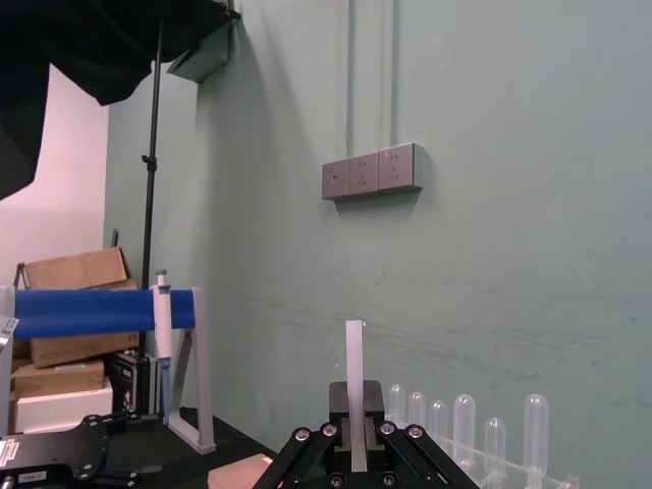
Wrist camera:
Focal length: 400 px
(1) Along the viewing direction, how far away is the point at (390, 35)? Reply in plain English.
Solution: It's about 0.89 m away.
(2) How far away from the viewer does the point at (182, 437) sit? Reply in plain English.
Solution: The depth is 0.72 m.
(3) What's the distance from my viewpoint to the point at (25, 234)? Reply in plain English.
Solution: Somewhere near 2.28 m.
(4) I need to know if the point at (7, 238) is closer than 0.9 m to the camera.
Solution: Nope
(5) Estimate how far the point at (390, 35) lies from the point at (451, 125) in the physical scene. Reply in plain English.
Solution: About 0.28 m.
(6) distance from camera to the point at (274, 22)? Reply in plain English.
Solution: 1.22 m.
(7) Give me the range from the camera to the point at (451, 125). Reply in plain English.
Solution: Maybe 0.77 m.
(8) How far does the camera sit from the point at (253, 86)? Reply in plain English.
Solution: The point at (253, 86) sits about 1.29 m away.
